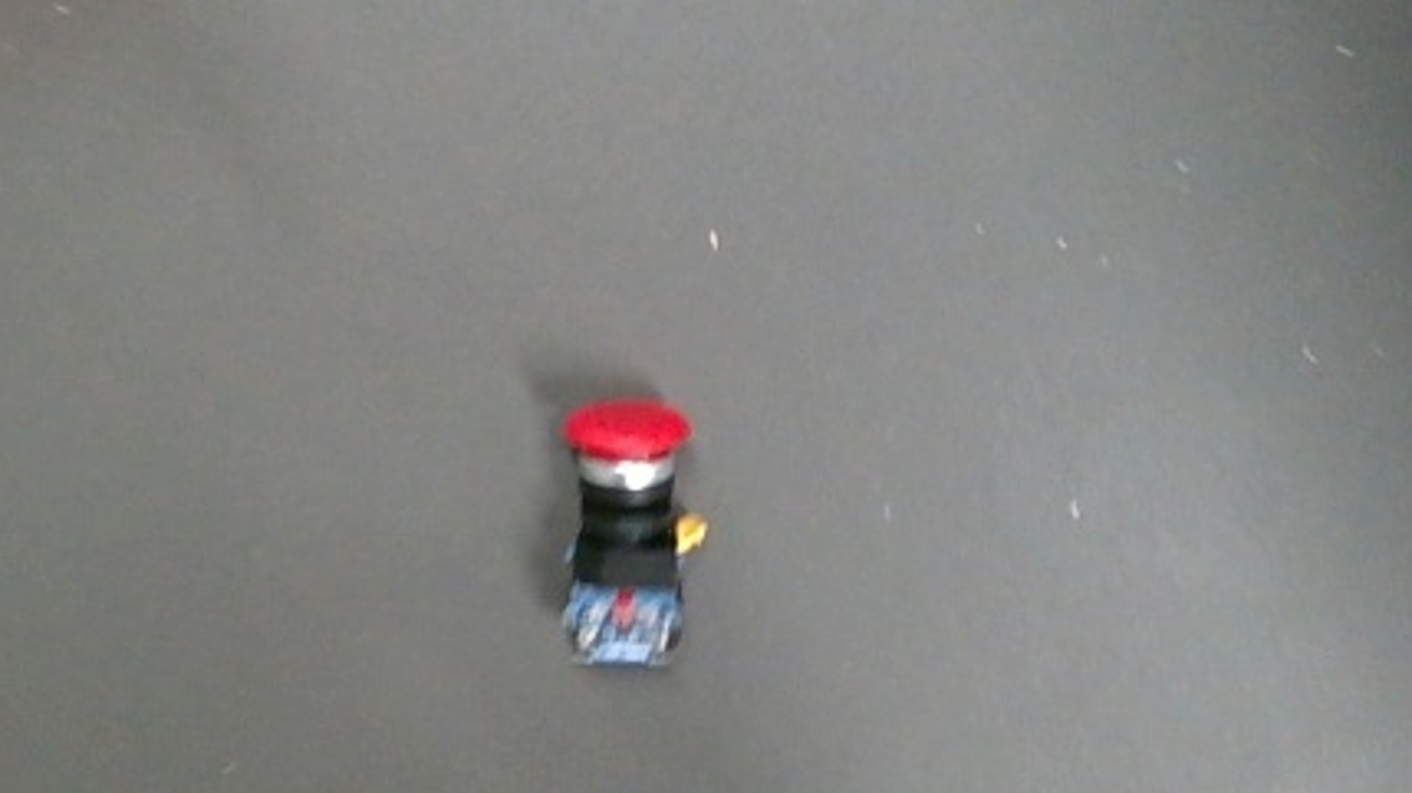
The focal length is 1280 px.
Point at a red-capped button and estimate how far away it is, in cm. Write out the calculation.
Location: (623, 432)
Endpoints: (564, 432), (692, 432)
Apparent size = 692 − 564 = 128 px
Real size ≈ 3.8 cm
Distance = focal length × real size ÷ apparent size = 1280 × 3.8 ÷ 128 = 38.0 cm
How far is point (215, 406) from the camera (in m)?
0.415
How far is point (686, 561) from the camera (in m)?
0.418
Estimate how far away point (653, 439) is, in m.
0.377
